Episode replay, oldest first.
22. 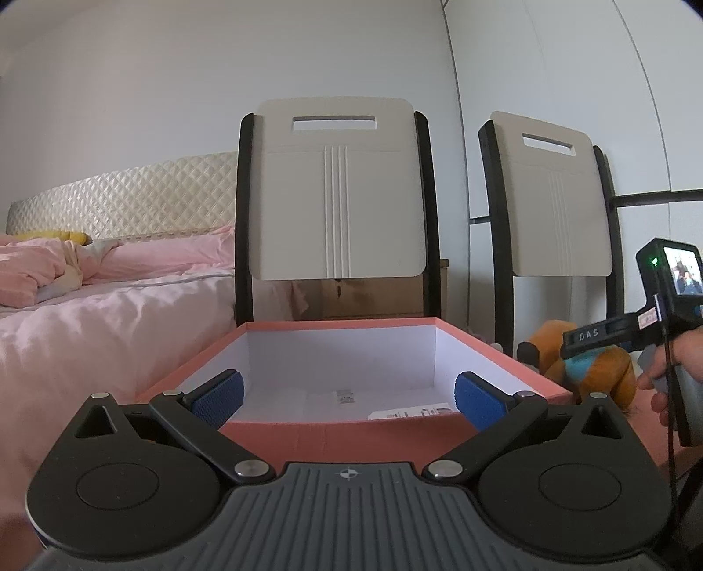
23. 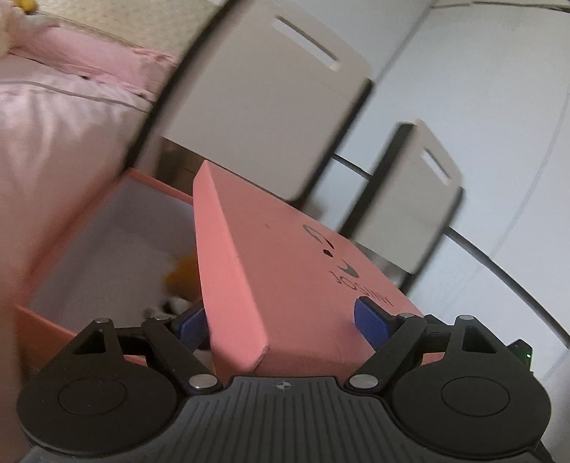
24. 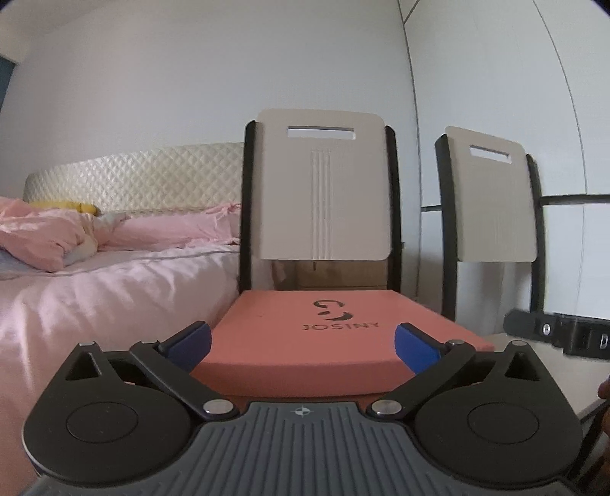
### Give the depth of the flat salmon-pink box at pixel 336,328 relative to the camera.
32.2 cm

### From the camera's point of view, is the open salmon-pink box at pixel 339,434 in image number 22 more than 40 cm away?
no

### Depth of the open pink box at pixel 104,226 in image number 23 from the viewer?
36.4 cm

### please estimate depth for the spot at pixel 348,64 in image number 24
139.3 cm

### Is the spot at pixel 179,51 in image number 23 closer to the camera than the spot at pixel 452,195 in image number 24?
no

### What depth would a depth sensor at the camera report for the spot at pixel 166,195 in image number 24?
129.5 cm

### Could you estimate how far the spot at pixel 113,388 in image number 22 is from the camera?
19.3 cm

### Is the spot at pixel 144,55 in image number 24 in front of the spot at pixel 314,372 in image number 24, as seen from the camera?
no

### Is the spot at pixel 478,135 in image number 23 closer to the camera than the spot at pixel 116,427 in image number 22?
no

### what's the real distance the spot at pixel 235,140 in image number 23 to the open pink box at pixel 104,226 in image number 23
26.0 cm

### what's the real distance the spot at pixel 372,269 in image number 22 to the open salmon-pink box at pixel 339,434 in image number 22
38.9 cm

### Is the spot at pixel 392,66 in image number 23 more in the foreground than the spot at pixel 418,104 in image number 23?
no

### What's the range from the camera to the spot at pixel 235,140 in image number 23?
44.6 cm

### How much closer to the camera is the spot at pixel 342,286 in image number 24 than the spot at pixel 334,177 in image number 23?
29.9 cm

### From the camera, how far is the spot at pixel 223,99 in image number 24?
138.3 cm

